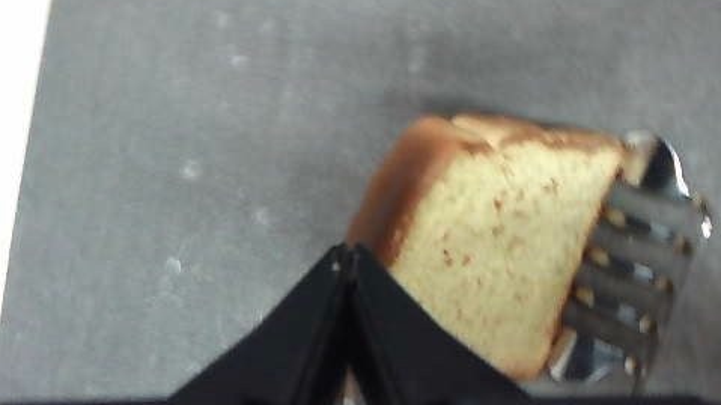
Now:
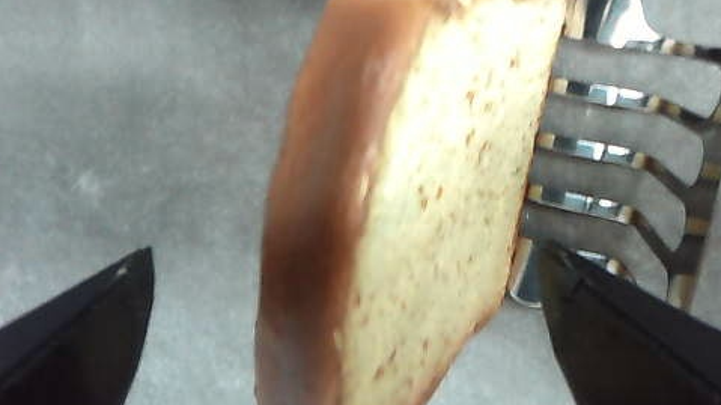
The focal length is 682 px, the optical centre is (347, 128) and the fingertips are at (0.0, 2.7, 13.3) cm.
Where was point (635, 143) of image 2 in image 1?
[661, 272]
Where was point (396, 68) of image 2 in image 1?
[428, 176]
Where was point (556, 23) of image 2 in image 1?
[605, 168]
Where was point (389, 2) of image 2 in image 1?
[435, 138]
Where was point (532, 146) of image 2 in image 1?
[579, 256]
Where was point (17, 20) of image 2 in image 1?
[241, 93]
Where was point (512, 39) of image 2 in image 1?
[547, 173]
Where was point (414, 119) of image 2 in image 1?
[441, 208]
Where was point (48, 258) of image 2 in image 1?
[223, 265]
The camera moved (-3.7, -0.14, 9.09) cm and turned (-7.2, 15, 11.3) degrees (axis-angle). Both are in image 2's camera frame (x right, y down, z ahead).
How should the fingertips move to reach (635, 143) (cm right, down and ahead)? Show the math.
Match in image 1: (661, 272)
Lens distortion: small
Without the rotation = (661, 272) rotated by (7.2, -15, -11.3) degrees = (474, 135)
Disparity in x = 474 - 635 = -161 px
Pixels from centre = 474 - 347 = 127 px
Depth = (focal length × move right - pixels from centre × move ahead) / disparity = (682 × (-3.7) - 127 × 9.09) / (-161) = (-2523.4 - 1154.43) / (-161) = -3677.83 / (-161) = 22.8 cm
Right of the camera = (x - centre x) × depth / focal length = (635 - 347) × 22.8 / 682 = 9.6 cm
Down from the camera = (y - centre y) × depth / focal length = (143 - 128) × 22.8 / 682 = 0.5 cm
From the fingertips = (right, down, depth) - fingertips = (9.6, 0.5, 22.8) - (0.0, 2.7, 13.3) = (9.6, -2.2, 9.5) cm
Would closing now pinch that exact spot? no
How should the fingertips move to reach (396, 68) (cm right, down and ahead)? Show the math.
Match in image 1: (428, 176)
Lens distortion: small
Without the rotation = (428, 176) rotated by (7.2, -15, -11.3) degrees = (249, 91)
Disparity in x = 249 - 396 = -147 px
Pixels from centre = 249 - 347 = -98 px
Depth = (focal length × move right - pixels from centre × move ahead) / disparity = (682 × (-3.7) - (-98) × 9.09) / (-147) = (-2523.4 - (-890.82)) / (-147) = -1632.58 / (-147) = 11.1 cm
Right of the camera = (x - centre x) × depth / focal length = (396 - 347) × 11.1 / 682 = 0.8 cm
Down from the camera = (y - centre y) × depth / focal length = (68 - 128) × 11.1 / 682 = -1.0 cm
From the fingertips = (right, down, depth) - fingertips = (0.8, -1.0, 11.1) - (0.0, 2.7, 13.3) = (0.8, -3.7, -2.2) cm
Would closing now pinch that exact spot? no
